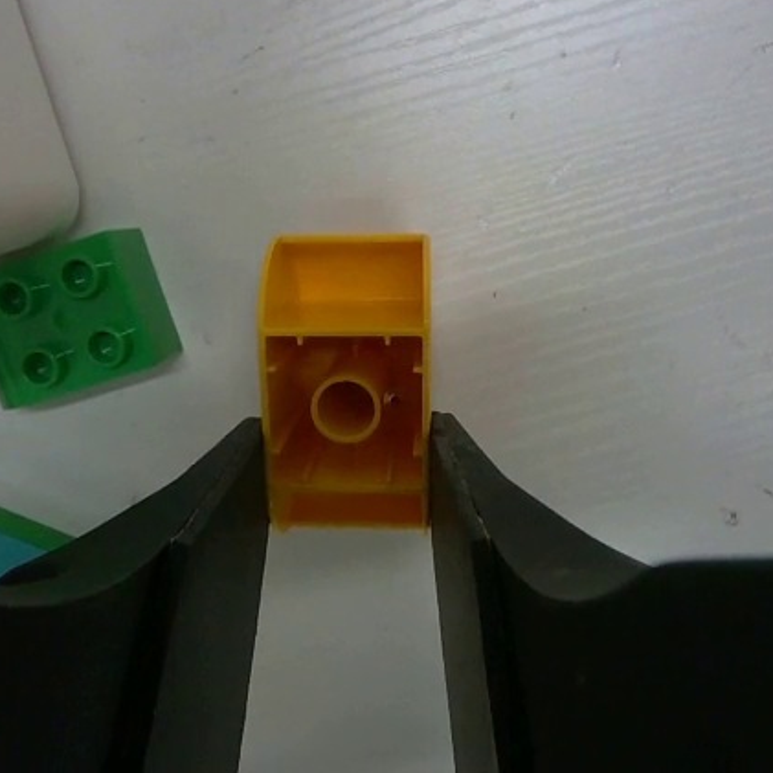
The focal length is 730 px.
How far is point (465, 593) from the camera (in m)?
0.084
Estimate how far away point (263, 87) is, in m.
0.166
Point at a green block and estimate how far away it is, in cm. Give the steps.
Location: (72, 318)
Opposite edges: (46, 250), (92, 385)
Apparent span = √((92 - 46)² + (385 - 250)²) = 143 px
Physical span ≈ 3.1 cm
Distance from the camera = focal length · physical span / apparent span = 730 · 3.1 / 143 = 15.8 cm
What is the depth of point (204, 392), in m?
0.181
